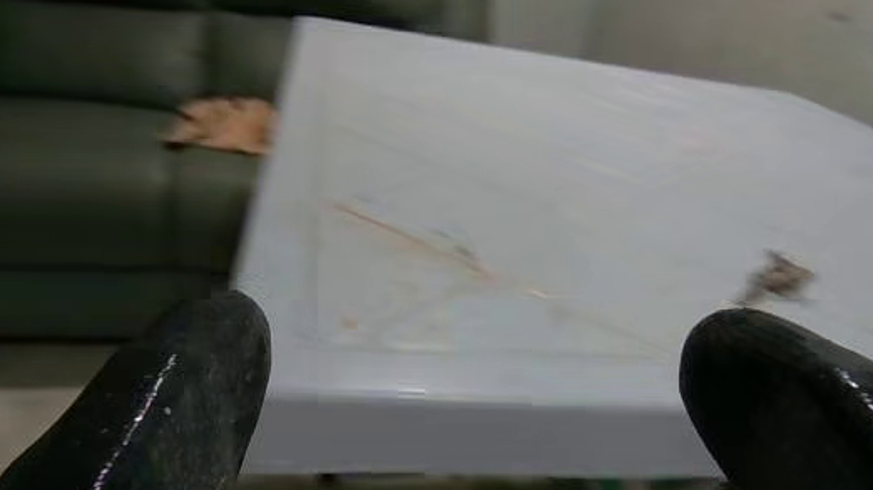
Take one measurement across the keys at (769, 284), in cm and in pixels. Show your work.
Real size ~ 2.7 cm
Opposite edges: (752, 274), (795, 300)
Size in the image = sqrt((795 - 752)**2 + (300 - 274)**2) = 50 px
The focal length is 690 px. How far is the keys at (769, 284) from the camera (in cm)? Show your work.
Depth = focal length * real size / size in the image = 690 * 2.7 / 50 = 37.3 cm
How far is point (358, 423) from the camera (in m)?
0.253
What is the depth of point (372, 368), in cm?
26.1
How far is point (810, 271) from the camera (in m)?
0.407
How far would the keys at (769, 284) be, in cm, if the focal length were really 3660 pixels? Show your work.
Depth = focal length * real size / size in the image = 3660 * 2.7 / 50 = 197.6 cm
